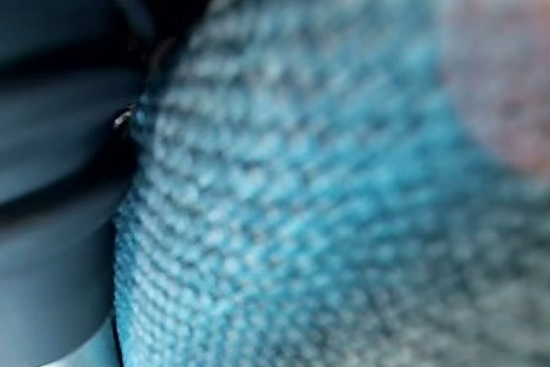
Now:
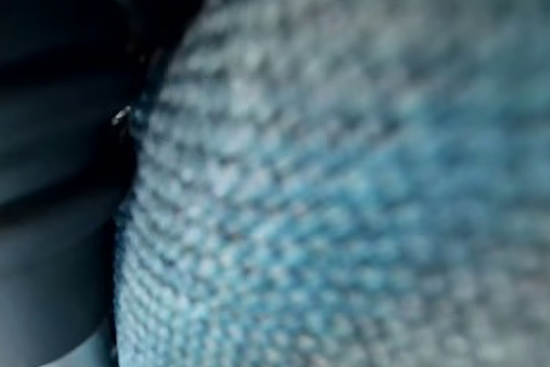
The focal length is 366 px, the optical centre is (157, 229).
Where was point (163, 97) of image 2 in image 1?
on the gripper
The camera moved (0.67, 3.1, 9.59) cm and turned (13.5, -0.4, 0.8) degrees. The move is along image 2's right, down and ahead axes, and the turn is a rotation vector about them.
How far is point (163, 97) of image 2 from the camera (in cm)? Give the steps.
In image 1: it moves with the camera, so can't triangulate
Depth by eye: about 5.7 cm
